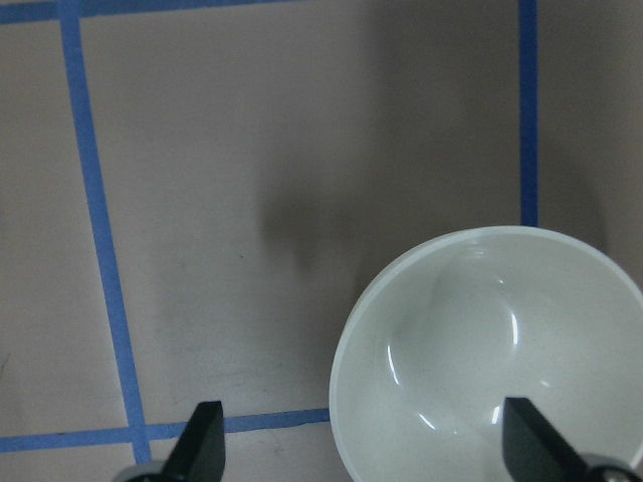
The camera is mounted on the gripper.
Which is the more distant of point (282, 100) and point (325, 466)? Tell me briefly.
For point (282, 100) versus point (325, 466), the deeper object is point (325, 466).
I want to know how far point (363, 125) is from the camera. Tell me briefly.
The camera depth at point (363, 125) is 247 mm.
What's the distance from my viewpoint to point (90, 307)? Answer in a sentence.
From where the picture was taken, point (90, 307) is about 260 mm away.
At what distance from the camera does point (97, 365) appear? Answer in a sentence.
Seen from the camera, point (97, 365) lies at a depth of 267 mm.
